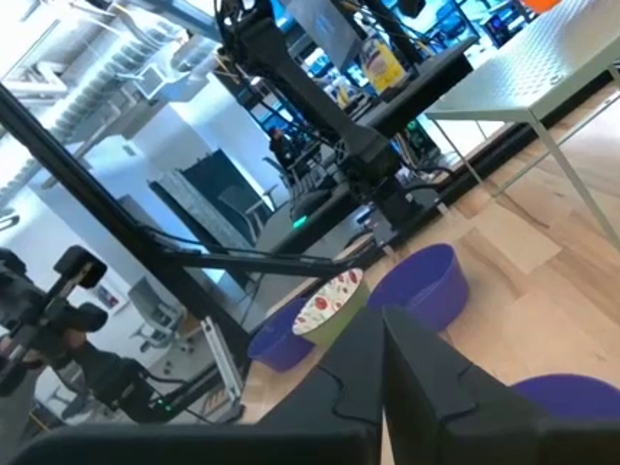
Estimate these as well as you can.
**How far does the spot at pixel x=311, y=236 lie from the point of view of this shot? In inches, please.**
43.7 in

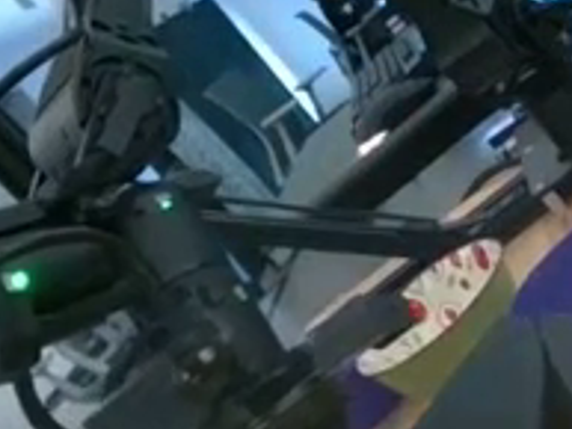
**How far does the spot at pixel x=81, y=125 lie from the point of view of this shot? In inches, please.**
19.2 in

